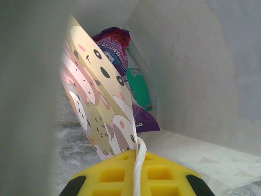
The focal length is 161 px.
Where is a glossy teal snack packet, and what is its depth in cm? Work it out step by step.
Position in the image: (138, 86)
Edges: (131, 68), (148, 110)
Apparent span = √((148 - 131)² + (110 - 68)²) = 45 px
Physical span ≈ 9.3 cm
Depth = focal length × physical span / apparent span = 161 × 9.3 / 45 = 33.3 cm
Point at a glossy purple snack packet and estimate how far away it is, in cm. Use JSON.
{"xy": [115, 43], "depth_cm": 19.5}
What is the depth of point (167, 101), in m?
0.283
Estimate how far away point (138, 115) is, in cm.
21.4
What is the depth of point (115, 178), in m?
0.071
